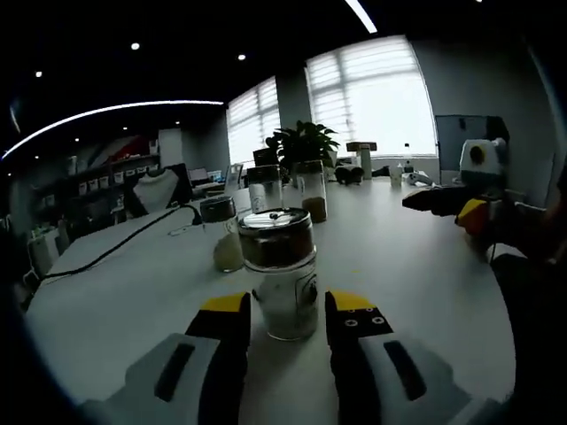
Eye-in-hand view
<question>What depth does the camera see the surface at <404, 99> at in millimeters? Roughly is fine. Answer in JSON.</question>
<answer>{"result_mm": 1632}</answer>
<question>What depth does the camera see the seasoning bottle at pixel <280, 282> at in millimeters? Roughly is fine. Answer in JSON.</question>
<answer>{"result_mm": 99}</answer>
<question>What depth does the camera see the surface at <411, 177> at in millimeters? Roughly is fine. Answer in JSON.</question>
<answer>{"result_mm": 726}</answer>
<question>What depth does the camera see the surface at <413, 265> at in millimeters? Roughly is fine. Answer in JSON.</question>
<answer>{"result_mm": 174}</answer>
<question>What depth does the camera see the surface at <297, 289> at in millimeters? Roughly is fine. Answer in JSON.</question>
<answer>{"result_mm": 101}</answer>
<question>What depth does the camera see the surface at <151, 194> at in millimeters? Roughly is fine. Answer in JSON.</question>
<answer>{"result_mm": 883}</answer>
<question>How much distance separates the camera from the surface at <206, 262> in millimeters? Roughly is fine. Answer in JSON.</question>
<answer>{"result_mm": 246}</answer>
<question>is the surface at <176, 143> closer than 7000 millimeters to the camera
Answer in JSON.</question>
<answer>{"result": true}</answer>
